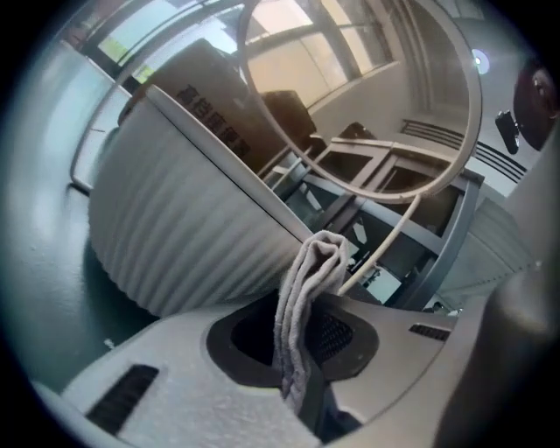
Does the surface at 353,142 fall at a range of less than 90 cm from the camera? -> Yes
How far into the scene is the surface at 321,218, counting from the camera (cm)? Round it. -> 52 cm
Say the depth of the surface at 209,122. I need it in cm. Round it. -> 42 cm
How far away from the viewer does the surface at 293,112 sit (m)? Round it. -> 0.57 m
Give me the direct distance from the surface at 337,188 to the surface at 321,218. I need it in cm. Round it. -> 16 cm
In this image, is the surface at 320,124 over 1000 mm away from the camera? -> No
